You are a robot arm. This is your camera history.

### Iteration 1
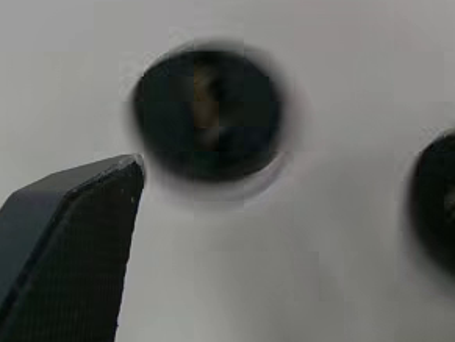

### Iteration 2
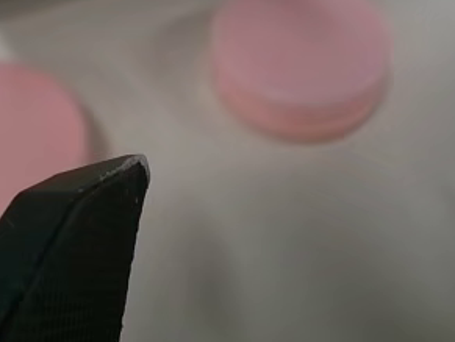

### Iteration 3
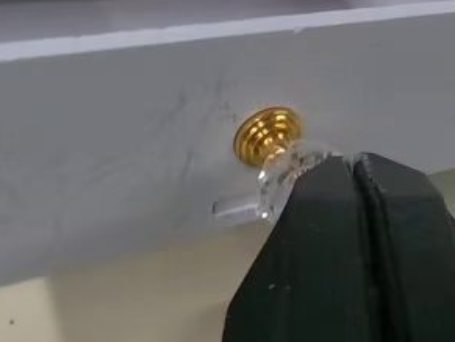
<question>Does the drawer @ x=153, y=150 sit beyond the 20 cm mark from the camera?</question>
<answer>no</answer>
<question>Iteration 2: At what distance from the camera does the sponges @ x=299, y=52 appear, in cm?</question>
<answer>17.8</answer>
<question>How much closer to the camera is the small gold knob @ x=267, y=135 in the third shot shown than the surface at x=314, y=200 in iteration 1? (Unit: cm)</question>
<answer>9.3</answer>
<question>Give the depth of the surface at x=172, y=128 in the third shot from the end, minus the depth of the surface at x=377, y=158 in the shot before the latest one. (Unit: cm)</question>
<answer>2.8</answer>
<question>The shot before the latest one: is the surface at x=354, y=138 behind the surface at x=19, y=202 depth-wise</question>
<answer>yes</answer>
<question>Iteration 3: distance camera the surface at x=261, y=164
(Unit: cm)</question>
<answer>11.5</answer>
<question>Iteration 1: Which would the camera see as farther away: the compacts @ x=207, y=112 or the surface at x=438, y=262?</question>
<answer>compacts @ x=207, y=112</answer>
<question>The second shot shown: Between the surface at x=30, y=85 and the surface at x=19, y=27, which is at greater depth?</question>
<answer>surface at x=19, y=27</answer>
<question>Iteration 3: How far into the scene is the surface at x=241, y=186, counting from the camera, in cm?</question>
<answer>12.0</answer>
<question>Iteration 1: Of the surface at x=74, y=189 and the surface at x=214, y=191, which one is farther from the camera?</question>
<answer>surface at x=214, y=191</answer>
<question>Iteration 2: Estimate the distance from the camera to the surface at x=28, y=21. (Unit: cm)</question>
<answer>19.0</answer>
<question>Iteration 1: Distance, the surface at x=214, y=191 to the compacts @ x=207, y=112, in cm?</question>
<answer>2.6</answer>
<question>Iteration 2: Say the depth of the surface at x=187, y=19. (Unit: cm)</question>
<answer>19.9</answer>
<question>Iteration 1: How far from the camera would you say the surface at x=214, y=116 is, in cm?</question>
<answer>20.3</answer>
